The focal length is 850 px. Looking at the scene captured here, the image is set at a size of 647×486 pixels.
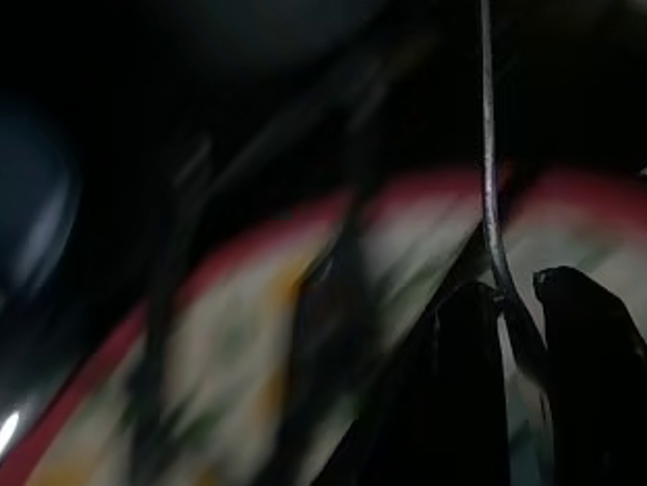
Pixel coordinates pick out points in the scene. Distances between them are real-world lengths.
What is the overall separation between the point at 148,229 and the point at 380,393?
0.102m

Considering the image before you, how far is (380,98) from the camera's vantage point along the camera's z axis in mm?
278

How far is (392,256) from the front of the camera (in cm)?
22.0

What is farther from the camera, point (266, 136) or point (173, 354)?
point (266, 136)

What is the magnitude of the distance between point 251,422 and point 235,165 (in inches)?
3.88

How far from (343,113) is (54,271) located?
0.100m

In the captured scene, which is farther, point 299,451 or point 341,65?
point 341,65

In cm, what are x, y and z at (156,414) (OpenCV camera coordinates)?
(-3.9, 4.0, 21.1)

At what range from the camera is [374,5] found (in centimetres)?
34.8

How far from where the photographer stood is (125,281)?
24.8cm

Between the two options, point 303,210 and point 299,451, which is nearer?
point 299,451

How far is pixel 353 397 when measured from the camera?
19.6 cm

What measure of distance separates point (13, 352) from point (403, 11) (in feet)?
0.620

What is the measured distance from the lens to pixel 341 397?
7.77 inches

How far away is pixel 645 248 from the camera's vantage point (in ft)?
0.655

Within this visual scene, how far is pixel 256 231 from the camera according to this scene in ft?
0.801

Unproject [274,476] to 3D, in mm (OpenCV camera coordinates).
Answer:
(-10, 51, 191)
